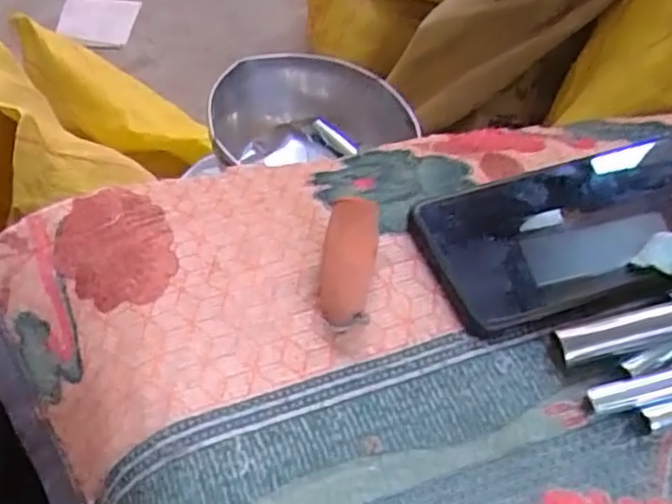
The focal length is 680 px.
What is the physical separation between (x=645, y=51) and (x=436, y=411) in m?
0.515

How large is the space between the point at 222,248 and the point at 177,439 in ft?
0.327

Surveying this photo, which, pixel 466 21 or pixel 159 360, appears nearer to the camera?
pixel 159 360

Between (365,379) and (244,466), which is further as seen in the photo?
(365,379)

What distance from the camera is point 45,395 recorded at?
1.041 feet

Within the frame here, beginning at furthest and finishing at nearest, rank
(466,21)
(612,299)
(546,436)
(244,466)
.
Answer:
(466,21), (612,299), (546,436), (244,466)

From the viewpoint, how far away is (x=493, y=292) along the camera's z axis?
329 mm

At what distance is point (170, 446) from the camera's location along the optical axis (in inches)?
10.72

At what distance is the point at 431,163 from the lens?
0.404 metres

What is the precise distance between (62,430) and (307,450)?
0.406 ft

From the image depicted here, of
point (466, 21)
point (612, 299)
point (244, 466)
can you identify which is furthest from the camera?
point (466, 21)

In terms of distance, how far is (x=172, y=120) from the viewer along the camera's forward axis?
84.3 centimetres

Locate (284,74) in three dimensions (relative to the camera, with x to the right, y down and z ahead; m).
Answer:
(-0.037, -0.124, 0.475)

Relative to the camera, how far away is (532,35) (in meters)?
0.774

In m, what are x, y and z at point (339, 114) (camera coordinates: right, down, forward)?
(0.001, -0.099, 0.498)

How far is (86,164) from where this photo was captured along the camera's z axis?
565mm

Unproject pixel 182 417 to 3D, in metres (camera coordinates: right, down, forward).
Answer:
(-0.064, 0.069, 0.278)

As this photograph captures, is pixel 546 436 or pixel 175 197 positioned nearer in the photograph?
pixel 546 436

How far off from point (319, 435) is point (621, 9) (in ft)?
2.038

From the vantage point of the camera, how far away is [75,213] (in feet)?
1.170

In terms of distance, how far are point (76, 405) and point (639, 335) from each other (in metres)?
0.255

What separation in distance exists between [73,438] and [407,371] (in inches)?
6.26

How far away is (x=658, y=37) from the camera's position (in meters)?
0.672
